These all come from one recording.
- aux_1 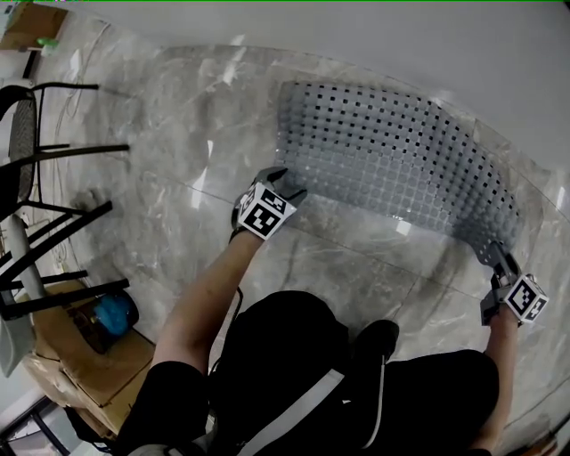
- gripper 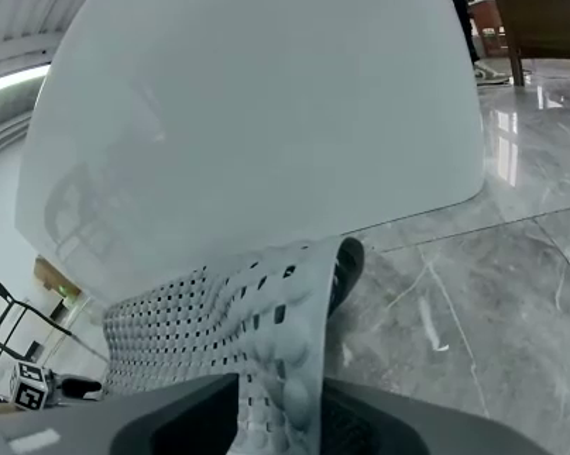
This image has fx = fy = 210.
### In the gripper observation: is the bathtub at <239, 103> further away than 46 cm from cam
No

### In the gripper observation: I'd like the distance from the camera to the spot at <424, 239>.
Approx. 28.2 cm

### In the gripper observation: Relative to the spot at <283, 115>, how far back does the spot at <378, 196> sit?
Approx. 4.5 cm

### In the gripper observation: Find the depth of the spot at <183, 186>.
Approx. 36.2 cm

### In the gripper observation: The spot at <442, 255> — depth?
Approx. 24.6 cm

